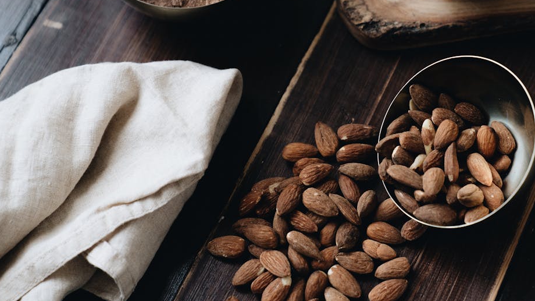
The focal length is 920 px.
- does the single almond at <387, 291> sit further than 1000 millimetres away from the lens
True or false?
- False.
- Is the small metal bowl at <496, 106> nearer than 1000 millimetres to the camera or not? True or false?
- True.
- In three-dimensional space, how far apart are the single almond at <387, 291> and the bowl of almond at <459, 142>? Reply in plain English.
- 92 millimetres
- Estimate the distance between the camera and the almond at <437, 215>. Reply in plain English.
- The almond at <437, 215> sits about 494 millimetres away.
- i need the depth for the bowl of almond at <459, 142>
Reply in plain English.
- I'd say 511 millimetres.
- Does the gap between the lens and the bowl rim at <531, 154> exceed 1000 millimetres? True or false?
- False.
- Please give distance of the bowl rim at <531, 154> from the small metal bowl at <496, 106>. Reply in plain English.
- I get 40 millimetres.
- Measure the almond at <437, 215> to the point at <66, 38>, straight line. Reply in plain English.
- Around 250 millimetres, point to point.
